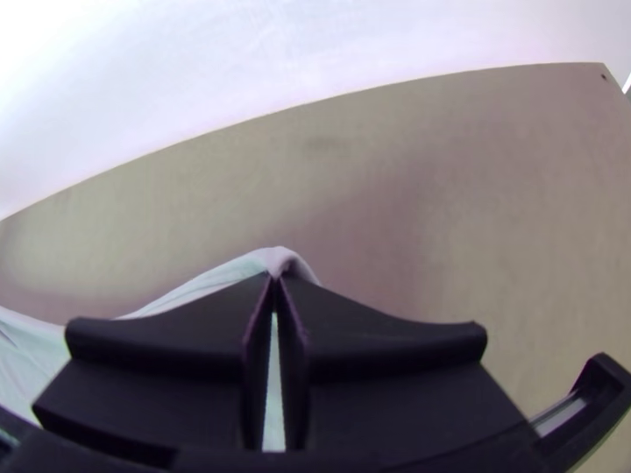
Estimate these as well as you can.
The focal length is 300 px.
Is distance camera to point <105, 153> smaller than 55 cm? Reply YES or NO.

YES.

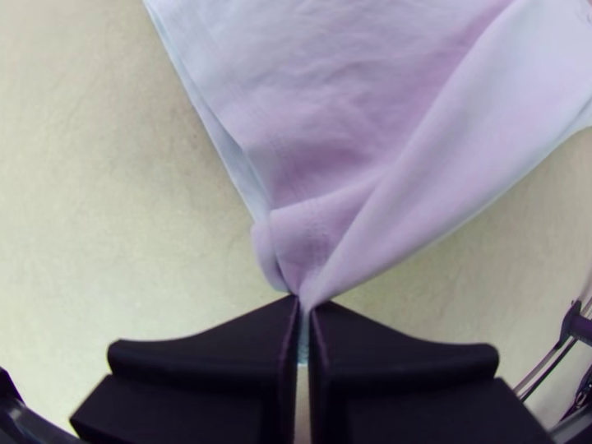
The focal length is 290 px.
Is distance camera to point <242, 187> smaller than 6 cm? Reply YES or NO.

NO.

